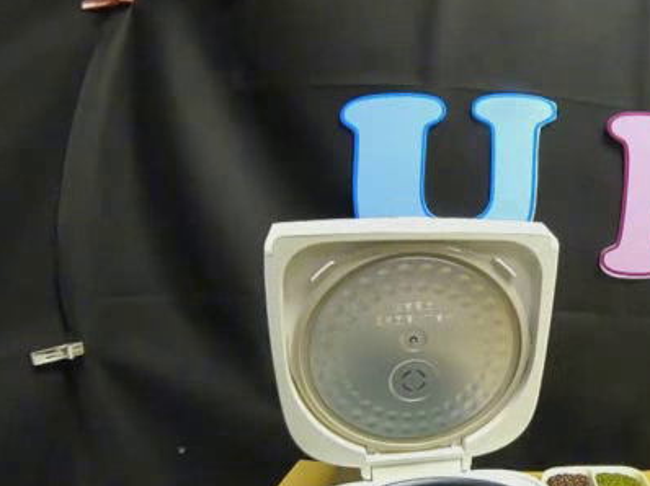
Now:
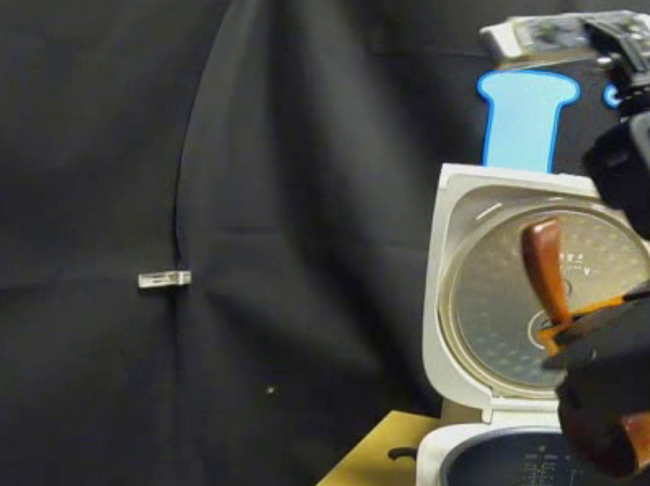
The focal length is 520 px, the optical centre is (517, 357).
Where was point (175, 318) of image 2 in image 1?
[75, 392]
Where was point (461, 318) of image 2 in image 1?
[317, 381]
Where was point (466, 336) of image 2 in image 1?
[326, 398]
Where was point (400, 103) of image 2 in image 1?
[266, 143]
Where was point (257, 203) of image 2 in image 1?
[136, 262]
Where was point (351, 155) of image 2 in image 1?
[220, 203]
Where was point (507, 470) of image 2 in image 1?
out of view
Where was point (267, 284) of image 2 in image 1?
[157, 344]
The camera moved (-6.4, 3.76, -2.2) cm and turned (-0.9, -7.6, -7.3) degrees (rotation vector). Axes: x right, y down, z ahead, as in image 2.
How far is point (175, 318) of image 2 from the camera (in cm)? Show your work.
Match in image 1: (75, 392)
Lens distortion: too large to triangulate
Depth ≈ 79.9 cm
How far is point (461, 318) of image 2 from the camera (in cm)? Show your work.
Match in image 1: (317, 381)
Lens distortion: too large to triangulate
Depth ≈ 46.2 cm
